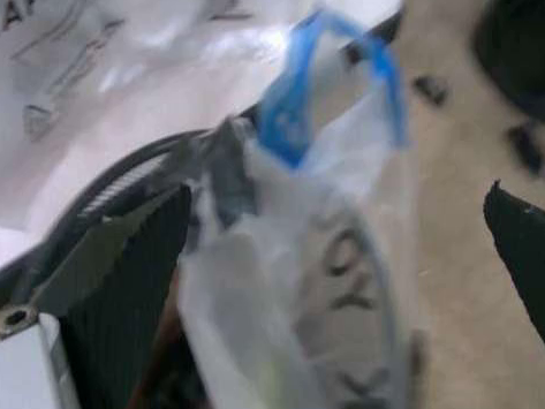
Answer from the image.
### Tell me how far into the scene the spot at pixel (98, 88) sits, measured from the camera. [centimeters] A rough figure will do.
Close to 35 centimetres.

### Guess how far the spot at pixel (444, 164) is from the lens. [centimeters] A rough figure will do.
It's about 71 centimetres away.

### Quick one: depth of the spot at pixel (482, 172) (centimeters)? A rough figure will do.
71 centimetres, roughly.

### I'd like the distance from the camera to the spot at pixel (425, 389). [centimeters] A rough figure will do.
Somewhere near 54 centimetres.

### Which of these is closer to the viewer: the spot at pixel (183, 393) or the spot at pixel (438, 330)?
The spot at pixel (183, 393) is nearer the lens.

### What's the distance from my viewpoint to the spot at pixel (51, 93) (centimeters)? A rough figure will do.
I'd estimate 31 centimetres.

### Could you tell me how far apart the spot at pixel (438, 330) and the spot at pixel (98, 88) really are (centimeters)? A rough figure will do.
I'd say 53 centimetres.

